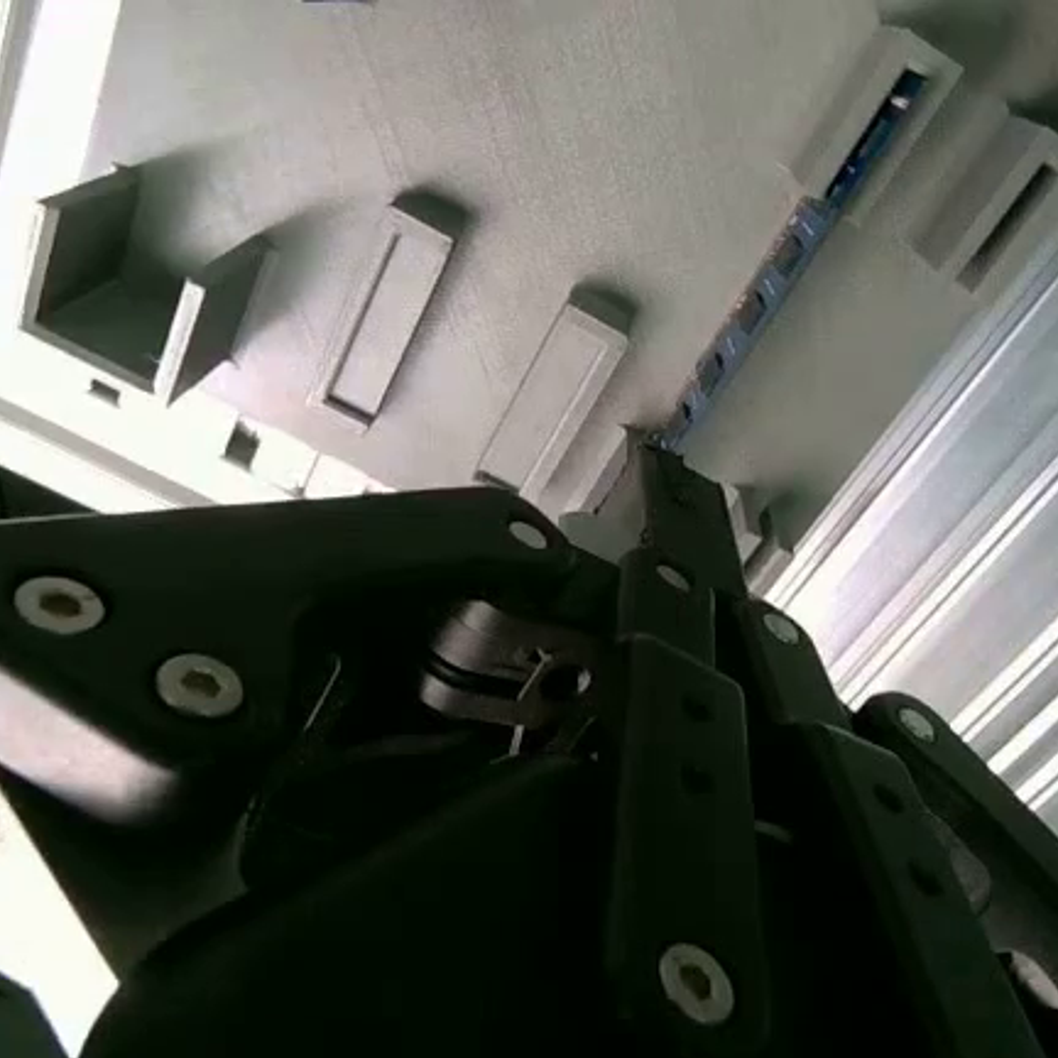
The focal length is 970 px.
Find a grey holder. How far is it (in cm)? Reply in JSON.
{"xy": [153, 331], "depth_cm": 24.6}
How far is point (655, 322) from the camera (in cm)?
24.8
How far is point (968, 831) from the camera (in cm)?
11.3
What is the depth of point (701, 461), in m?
0.27
